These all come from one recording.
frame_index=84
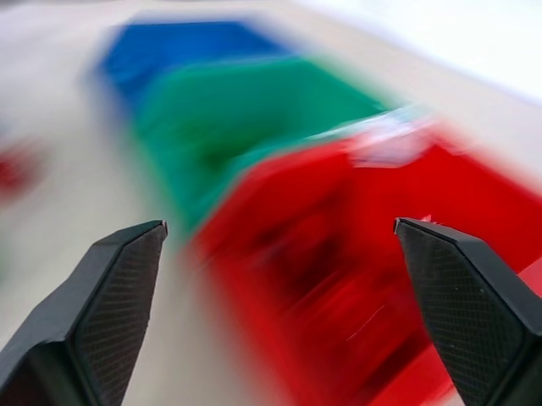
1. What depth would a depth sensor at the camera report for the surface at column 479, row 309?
~6.5 cm.
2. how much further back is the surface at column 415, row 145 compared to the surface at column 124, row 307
~15.1 cm.
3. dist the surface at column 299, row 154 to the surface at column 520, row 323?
~13.2 cm.
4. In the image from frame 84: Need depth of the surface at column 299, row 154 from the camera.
~17.7 cm.
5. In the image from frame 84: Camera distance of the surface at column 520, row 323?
~5.5 cm.
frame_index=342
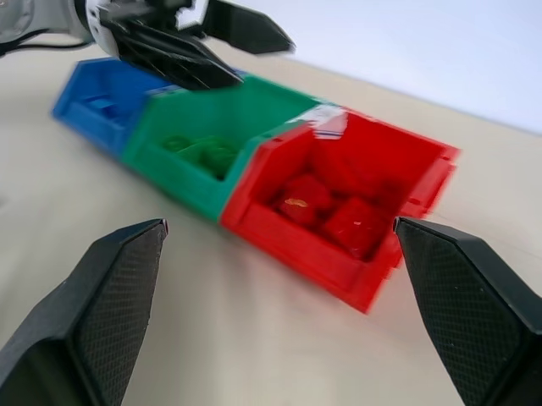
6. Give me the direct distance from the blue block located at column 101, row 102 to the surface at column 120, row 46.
~18.8 cm.
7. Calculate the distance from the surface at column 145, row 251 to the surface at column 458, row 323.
~7.4 cm.
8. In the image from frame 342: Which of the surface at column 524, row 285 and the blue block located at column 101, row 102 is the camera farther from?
The blue block located at column 101, row 102.
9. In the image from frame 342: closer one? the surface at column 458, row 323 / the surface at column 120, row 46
The surface at column 458, row 323.
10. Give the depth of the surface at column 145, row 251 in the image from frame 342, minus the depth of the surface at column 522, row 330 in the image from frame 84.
2.8 cm.
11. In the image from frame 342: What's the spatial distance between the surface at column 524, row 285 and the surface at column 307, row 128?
~23.1 cm.
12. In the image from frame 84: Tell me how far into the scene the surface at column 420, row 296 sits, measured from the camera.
~8.8 cm.
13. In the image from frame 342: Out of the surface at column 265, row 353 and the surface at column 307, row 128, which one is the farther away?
The surface at column 307, row 128.
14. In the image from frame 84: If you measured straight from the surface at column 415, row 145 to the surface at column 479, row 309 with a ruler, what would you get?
~17.7 cm.
